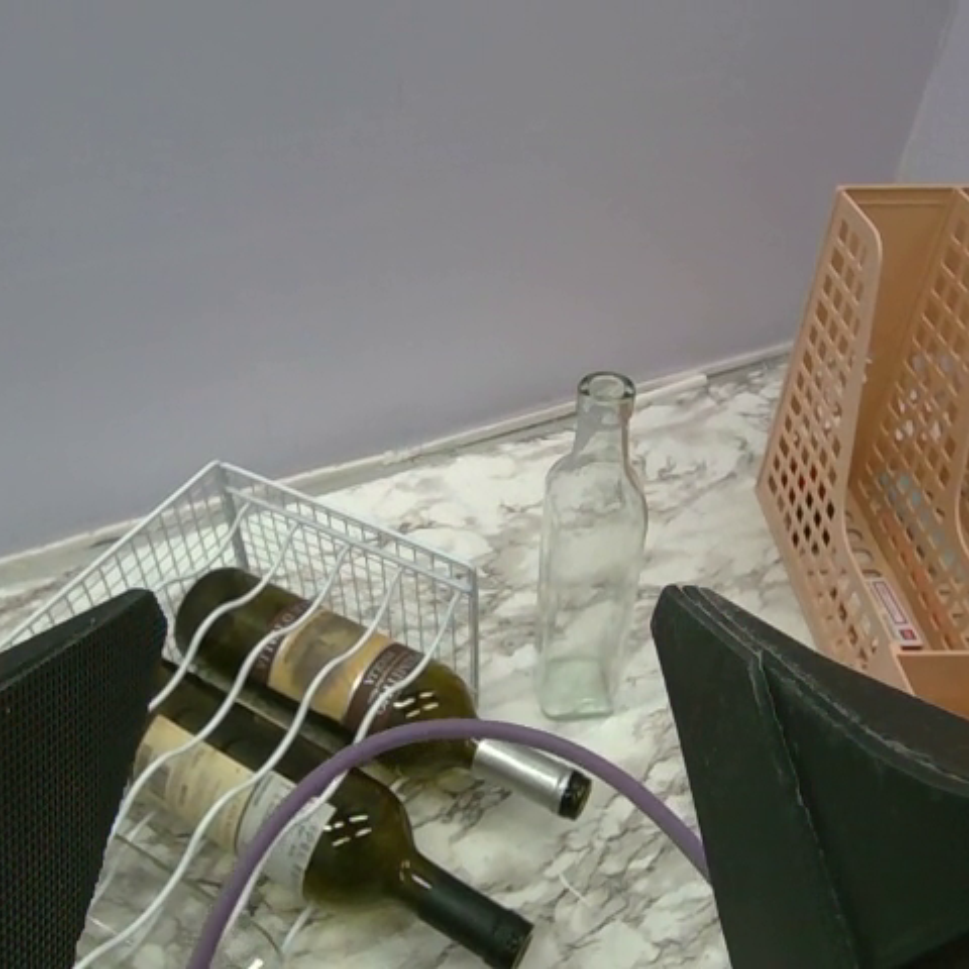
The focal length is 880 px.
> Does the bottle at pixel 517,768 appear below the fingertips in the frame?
Yes.
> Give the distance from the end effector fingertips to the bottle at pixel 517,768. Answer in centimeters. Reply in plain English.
From the end effector fingertips to the bottle at pixel 517,768 it is 39.8 cm.
